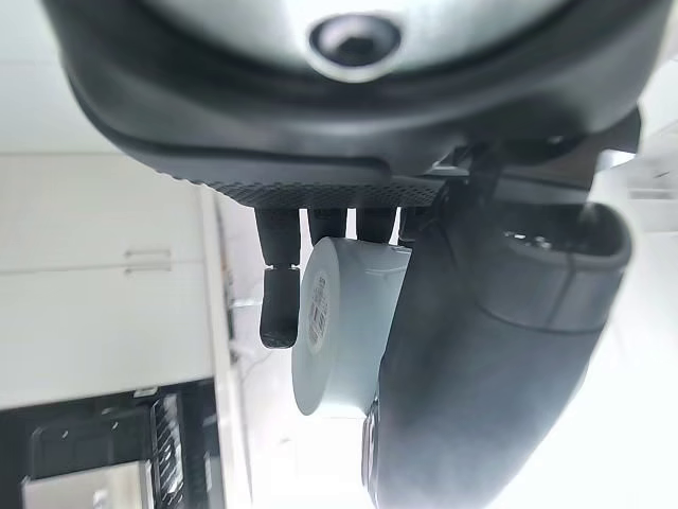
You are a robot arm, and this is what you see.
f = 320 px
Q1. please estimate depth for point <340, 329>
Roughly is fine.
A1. 10 cm

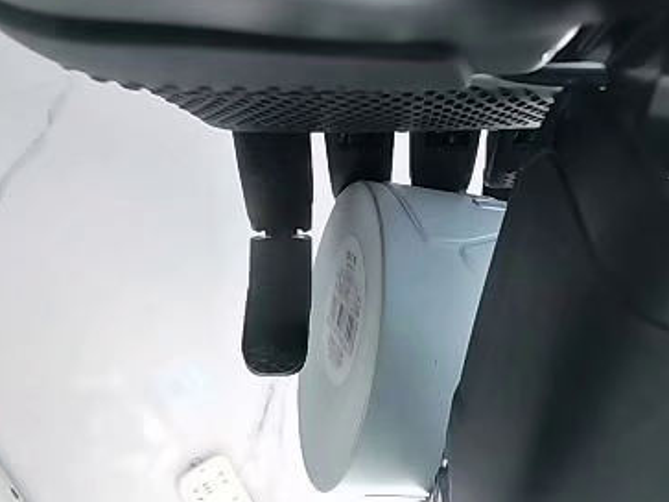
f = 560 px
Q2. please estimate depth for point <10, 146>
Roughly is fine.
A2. 77 cm

